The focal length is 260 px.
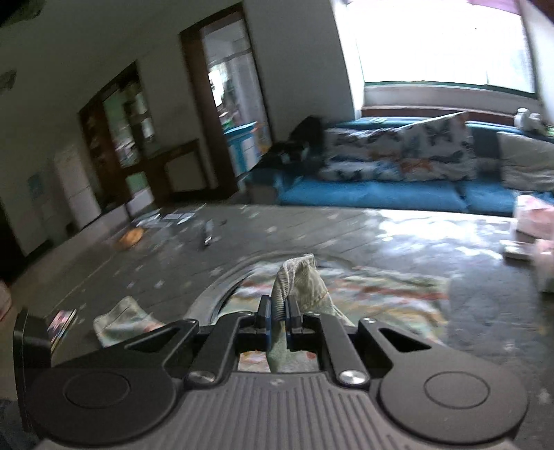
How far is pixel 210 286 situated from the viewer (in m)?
0.455

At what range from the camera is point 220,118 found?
2609 millimetres

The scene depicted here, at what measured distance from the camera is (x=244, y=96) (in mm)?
3820

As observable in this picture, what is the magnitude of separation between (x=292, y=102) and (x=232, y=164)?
1181mm

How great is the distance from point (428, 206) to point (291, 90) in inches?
58.29

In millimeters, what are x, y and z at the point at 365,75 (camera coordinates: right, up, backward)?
(925, 1722, -2178)

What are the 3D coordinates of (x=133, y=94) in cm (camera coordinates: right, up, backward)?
(-197.4, 200.3, -271.3)

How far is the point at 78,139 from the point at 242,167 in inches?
123.93

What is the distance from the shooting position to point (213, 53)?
10.490ft

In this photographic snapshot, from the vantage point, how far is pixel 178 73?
2228mm

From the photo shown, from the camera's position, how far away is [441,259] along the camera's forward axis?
0.377 m

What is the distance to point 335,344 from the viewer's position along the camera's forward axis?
7.2cm

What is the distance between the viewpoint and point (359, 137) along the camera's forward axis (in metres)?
1.697

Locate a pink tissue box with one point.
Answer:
(537,222)

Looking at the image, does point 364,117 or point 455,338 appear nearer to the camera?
point 455,338

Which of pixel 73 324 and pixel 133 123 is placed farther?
pixel 133 123

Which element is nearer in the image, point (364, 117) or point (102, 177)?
point (364, 117)

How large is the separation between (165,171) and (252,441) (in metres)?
3.433
